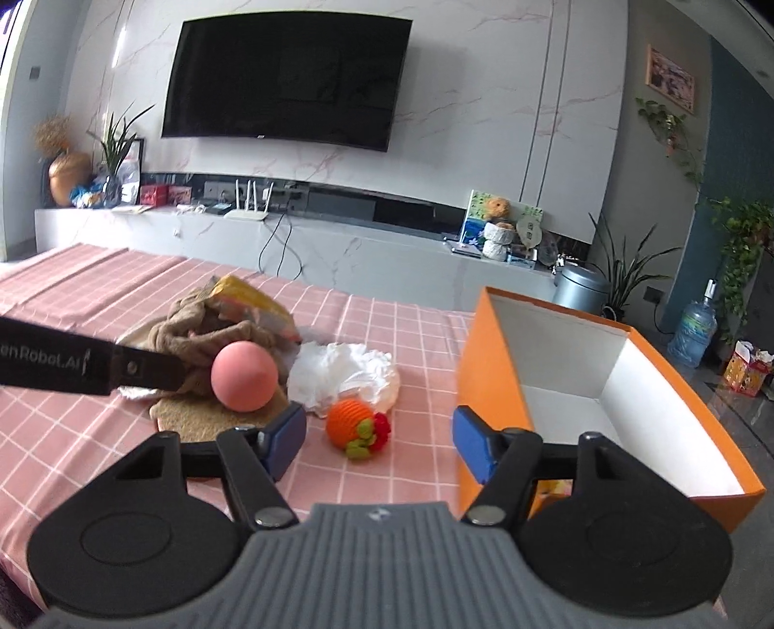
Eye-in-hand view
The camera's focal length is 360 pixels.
To get the pink sponge over to the orange box at (557, 372), would it have to go right or left in the image?
1. left
2. right
=> 2
Benchmarked against the crocheted fruit at (358, 431), is the orange box at (557, 372) farther or closer from the viewer's standpoint?
1. farther
2. closer
=> 1
The orange box at (557, 372) stays where it is. Does the crocheted fruit at (358, 431) need to be moved left or right to reach it?
1. left
2. right
=> 2
Would you say the crocheted fruit at (358, 431) is narrower than 0.034 meters?
1. Yes
2. No
=> 2
Choose farther or closer: relative to the camera, which way must the pink sponge move to reach the orange box at (557, 372)?
1. farther
2. closer
=> 1
